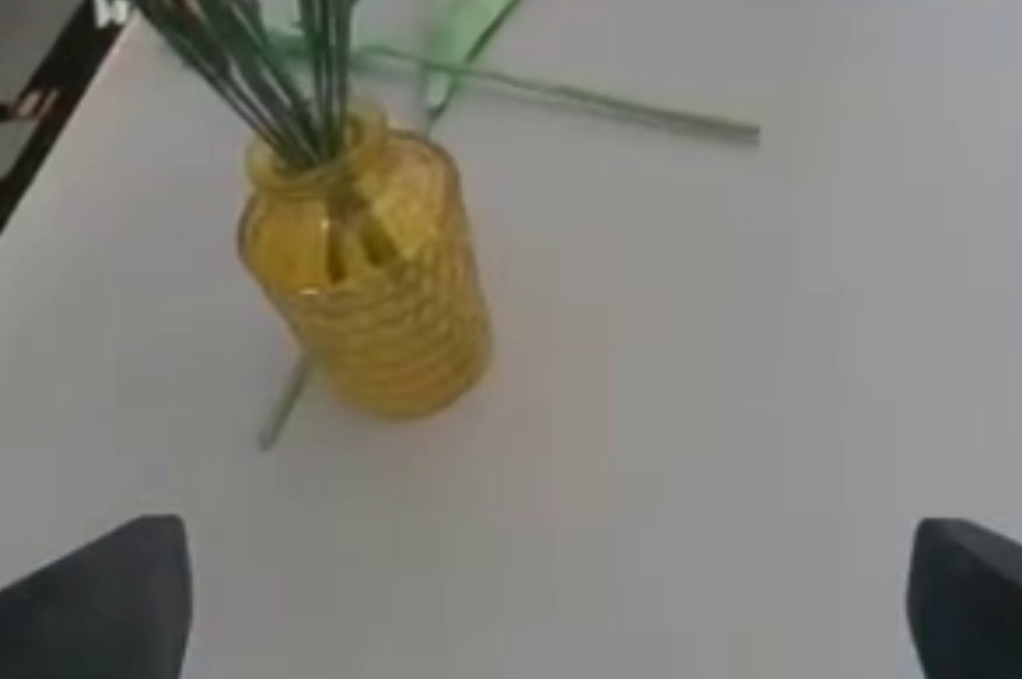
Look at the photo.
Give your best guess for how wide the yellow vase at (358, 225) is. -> 0.066 metres.
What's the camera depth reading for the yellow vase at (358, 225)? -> 0.338 metres.
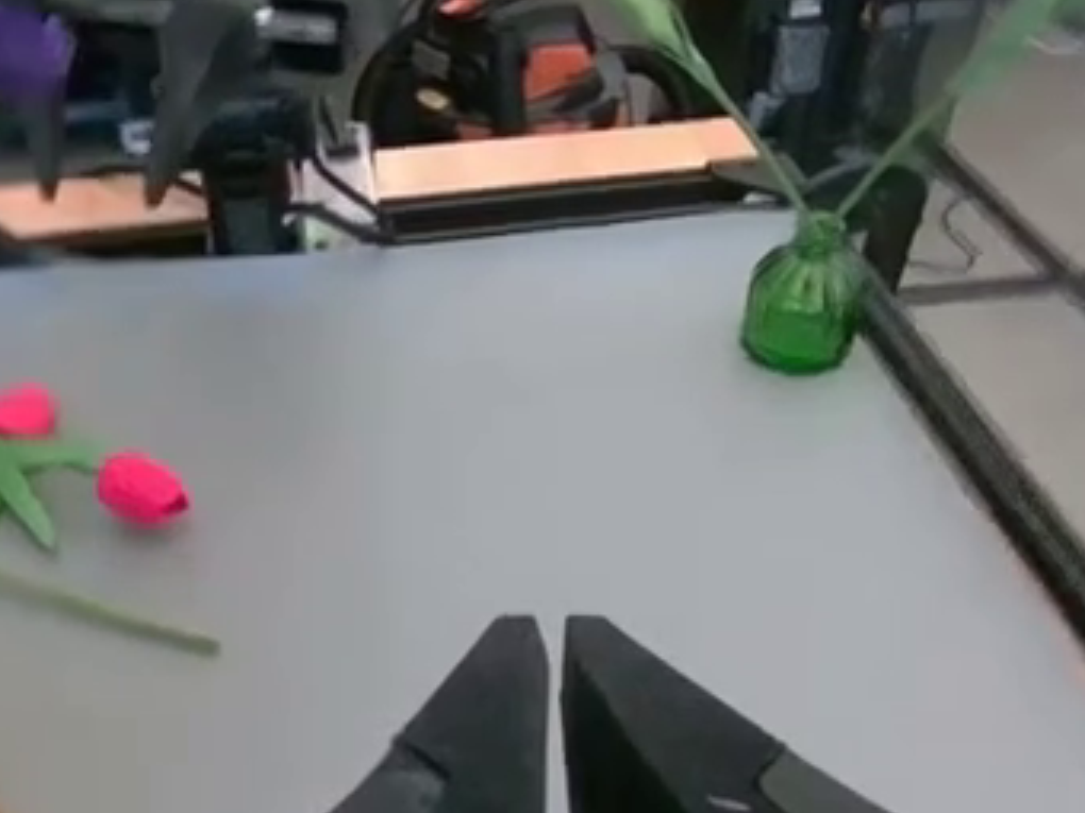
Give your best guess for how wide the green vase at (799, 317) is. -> 0.057 metres.
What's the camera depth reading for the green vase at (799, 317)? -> 0.576 metres.
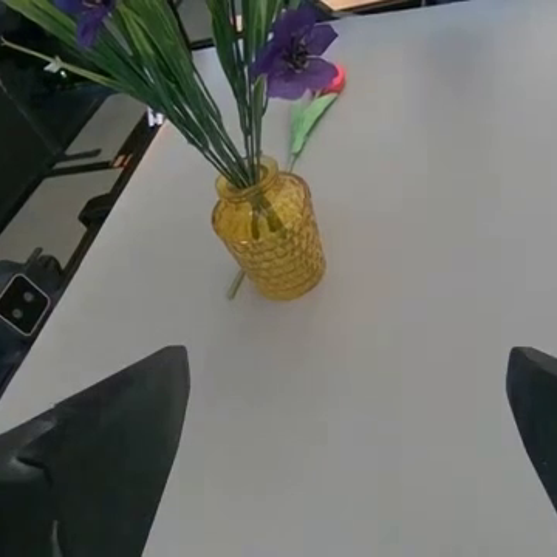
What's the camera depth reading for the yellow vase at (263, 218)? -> 0.337 metres.
